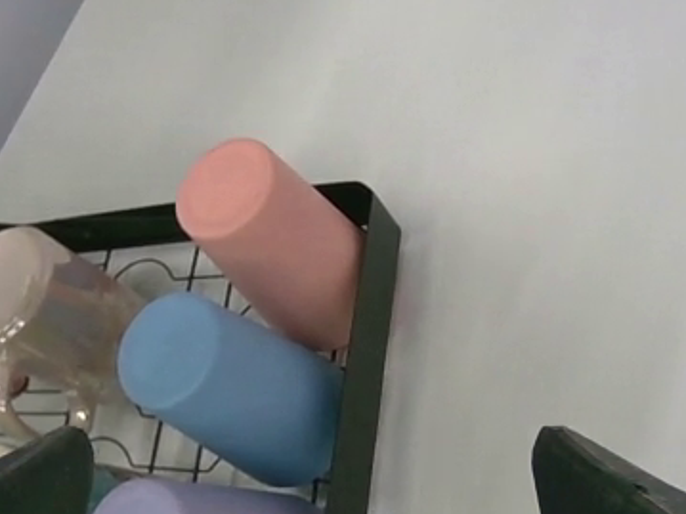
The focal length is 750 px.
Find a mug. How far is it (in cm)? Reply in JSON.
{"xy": [33, 308], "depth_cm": 44.2}
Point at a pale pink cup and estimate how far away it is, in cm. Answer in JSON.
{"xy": [266, 228], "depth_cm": 37.8}
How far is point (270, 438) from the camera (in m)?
0.392
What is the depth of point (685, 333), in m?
0.408
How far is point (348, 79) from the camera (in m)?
0.584
